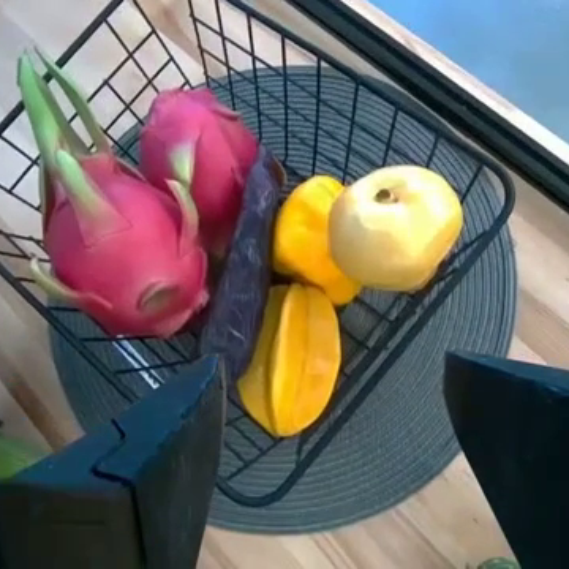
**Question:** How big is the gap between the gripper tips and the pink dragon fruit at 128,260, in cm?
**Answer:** approx. 20.7 cm

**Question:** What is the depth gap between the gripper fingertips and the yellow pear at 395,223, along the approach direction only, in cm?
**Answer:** approx. 17.1 cm

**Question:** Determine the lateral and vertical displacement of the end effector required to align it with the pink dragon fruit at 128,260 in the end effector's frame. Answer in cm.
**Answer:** 10.2 cm left; 3.1 cm down

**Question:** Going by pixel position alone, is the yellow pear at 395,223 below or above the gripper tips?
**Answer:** above

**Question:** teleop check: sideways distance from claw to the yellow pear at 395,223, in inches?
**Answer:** 1.8 in right

